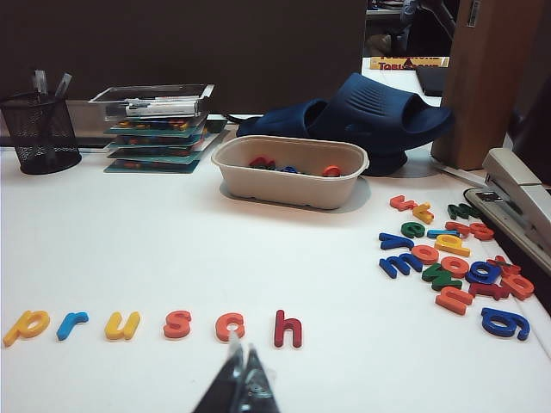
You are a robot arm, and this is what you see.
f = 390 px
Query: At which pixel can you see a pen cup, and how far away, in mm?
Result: (39,128), 544 mm
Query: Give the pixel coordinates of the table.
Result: (129,258)
